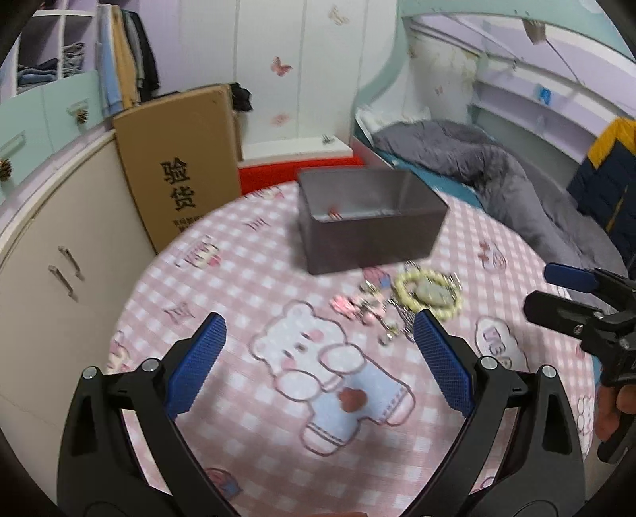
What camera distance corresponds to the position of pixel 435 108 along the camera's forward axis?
157.4 cm

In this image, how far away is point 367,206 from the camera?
0.309 metres

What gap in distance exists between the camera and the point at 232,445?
4.57 inches

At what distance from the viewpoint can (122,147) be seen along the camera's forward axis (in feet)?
2.011

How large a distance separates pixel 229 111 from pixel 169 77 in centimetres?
68.8

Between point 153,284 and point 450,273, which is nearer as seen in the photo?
point 153,284

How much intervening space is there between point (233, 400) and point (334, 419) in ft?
0.239

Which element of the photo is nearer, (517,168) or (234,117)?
(517,168)

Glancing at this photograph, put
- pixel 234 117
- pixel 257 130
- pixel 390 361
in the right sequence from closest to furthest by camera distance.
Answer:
1. pixel 390 361
2. pixel 234 117
3. pixel 257 130

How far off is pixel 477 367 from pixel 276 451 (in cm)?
13.6

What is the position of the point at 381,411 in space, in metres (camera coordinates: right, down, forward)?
(0.043, 0.118, 0.142)

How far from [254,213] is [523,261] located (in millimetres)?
387

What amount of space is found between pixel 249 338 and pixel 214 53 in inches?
59.74

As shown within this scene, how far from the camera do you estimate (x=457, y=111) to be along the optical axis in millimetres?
1626

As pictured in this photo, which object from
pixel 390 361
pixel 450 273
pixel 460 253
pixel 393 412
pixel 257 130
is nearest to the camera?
pixel 393 412

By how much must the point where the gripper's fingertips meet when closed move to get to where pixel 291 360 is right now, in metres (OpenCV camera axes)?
(-0.022, 0.053, 0.042)

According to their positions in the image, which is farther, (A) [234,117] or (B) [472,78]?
(B) [472,78]

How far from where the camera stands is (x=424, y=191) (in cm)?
25.9

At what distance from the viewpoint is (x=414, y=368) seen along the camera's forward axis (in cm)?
16.8

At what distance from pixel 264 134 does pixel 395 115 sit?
93.5cm

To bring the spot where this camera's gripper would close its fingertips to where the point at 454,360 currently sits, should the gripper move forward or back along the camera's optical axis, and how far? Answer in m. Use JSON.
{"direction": "back", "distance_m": 0.059}

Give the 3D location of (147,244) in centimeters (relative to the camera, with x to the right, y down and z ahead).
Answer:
(-76.1, -0.6, 88.9)

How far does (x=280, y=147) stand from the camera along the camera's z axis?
53.45 inches

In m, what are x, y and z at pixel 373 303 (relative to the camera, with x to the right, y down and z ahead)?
(0.048, 0.051, 0.211)

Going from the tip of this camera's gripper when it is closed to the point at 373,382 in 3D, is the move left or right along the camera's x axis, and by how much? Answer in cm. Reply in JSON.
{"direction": "right", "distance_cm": 4.0}

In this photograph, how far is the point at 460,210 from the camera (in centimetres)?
34.0

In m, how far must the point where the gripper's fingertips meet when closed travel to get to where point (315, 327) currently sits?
0.073
